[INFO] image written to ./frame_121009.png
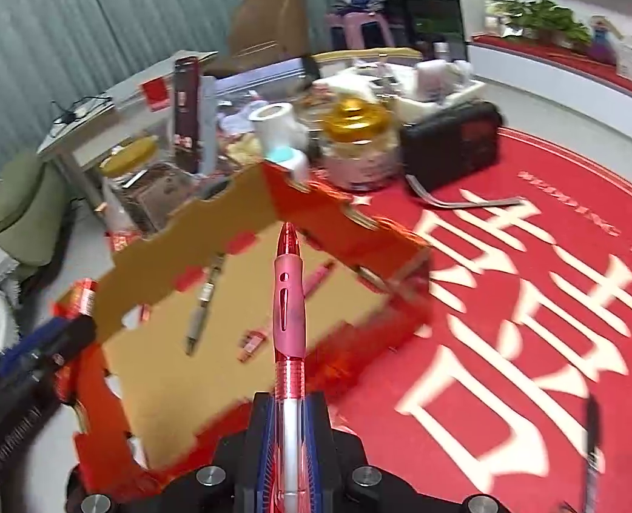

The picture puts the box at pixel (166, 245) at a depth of 39.4 cm.
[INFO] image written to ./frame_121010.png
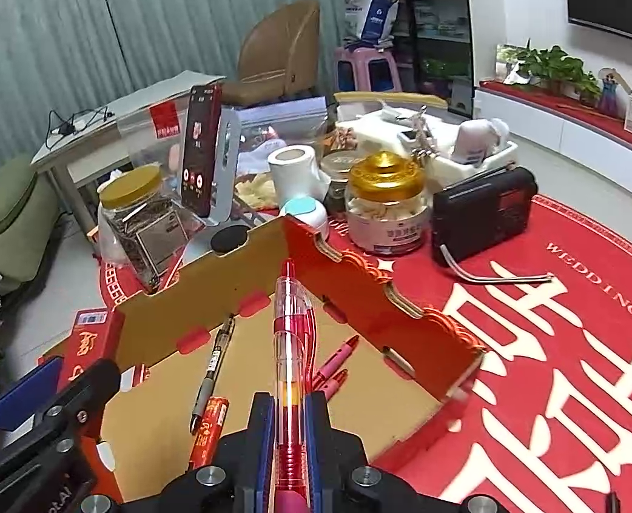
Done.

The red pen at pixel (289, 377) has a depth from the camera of 11.7 cm.
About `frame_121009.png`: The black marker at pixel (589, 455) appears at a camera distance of 19.1 cm.
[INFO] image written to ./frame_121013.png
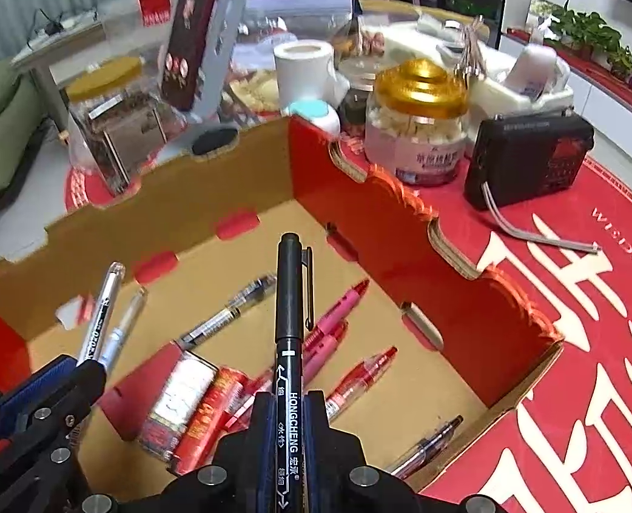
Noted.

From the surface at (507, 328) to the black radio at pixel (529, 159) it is 20.4 cm.
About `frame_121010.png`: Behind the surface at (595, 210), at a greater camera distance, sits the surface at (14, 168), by 26.4 cm.
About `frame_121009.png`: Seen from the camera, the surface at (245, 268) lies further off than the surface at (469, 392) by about 16.3 cm.
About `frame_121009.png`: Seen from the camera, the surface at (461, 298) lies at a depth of 32.8 cm.
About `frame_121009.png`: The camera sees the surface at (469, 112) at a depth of 41.8 cm.
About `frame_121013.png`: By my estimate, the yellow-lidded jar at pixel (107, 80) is 36.3 cm from the camera.
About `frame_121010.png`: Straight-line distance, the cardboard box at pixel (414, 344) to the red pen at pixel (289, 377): 19.1 cm.
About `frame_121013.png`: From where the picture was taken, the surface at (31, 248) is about 96.3 cm away.
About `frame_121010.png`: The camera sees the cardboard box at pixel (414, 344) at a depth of 28.5 cm.
